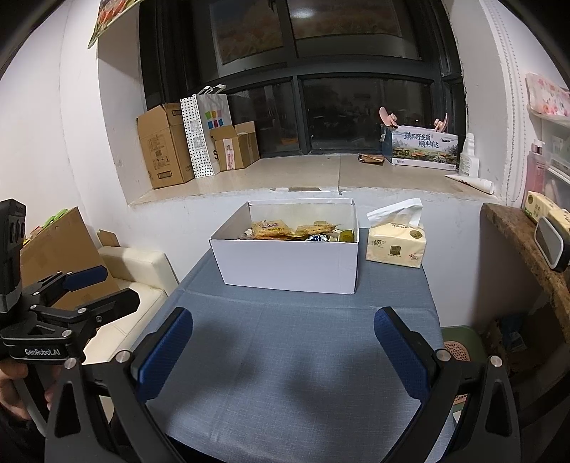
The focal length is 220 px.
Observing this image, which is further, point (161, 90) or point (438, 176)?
point (161, 90)

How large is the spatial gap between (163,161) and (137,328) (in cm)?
75.9

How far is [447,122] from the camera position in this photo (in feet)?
1.929

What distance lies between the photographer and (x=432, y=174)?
614mm

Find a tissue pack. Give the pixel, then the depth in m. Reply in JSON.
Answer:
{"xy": [397, 242], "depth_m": 0.422}

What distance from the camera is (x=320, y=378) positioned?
0.904ft

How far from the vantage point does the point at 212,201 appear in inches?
27.37

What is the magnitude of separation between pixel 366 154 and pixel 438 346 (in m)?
0.950

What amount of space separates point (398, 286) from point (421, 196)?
0.284 m

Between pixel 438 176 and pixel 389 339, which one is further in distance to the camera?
pixel 438 176

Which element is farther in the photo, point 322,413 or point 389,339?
point 322,413

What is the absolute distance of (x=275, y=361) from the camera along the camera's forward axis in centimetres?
31.1

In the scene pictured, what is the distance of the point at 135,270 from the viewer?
3.026 feet

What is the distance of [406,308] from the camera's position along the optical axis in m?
0.350

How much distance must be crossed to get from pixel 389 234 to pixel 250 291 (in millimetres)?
321

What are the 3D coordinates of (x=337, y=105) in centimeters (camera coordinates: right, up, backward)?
(27.5, 68.9, -88.4)

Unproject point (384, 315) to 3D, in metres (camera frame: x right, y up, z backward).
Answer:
(0.053, -0.035, -0.099)

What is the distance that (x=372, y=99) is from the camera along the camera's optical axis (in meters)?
0.812
